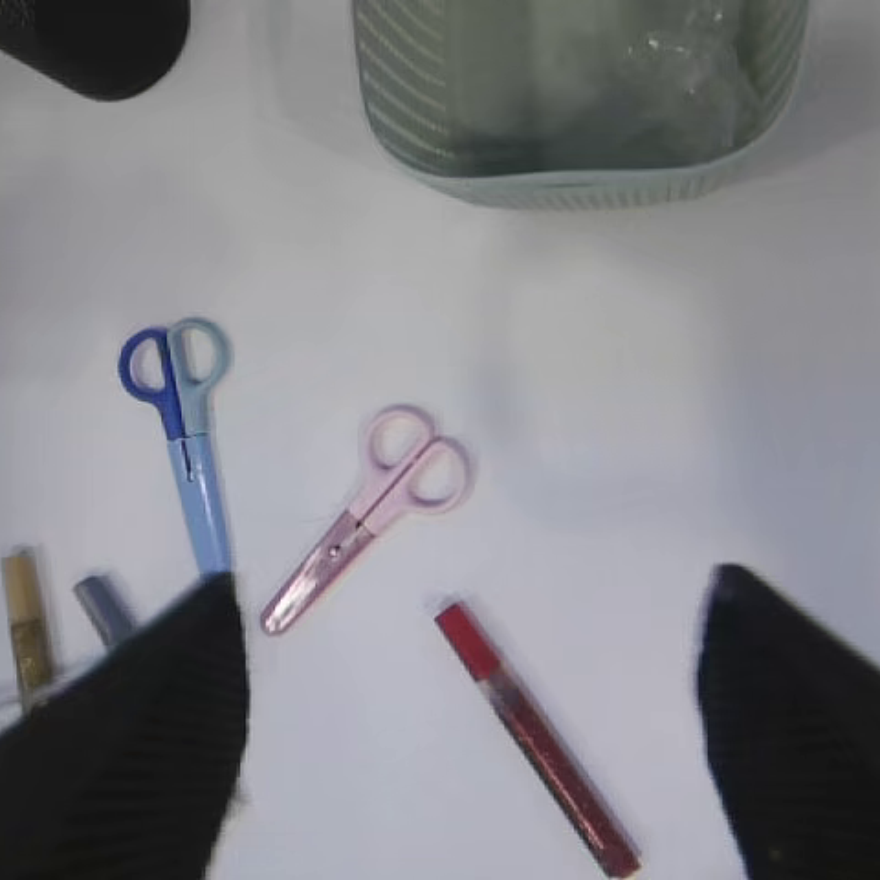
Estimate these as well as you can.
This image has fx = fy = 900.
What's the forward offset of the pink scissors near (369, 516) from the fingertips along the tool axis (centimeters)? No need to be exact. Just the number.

24

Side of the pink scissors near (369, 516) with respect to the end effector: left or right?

left

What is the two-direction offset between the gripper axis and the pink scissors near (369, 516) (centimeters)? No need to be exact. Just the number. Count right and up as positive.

[-4, -14]

